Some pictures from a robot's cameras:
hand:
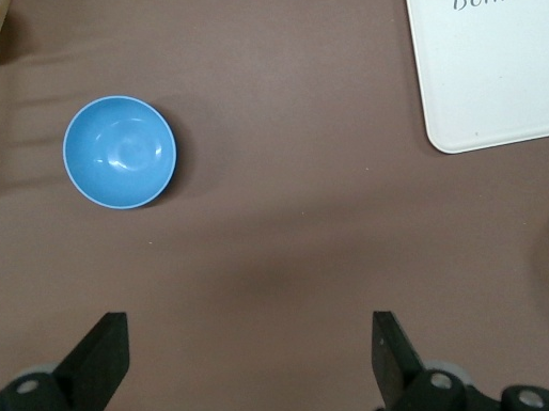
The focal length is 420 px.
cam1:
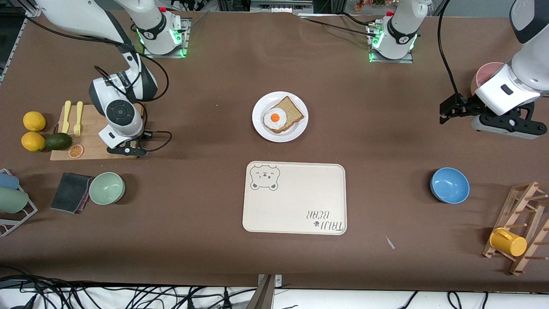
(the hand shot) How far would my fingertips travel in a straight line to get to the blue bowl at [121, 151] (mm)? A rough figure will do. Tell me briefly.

413mm.

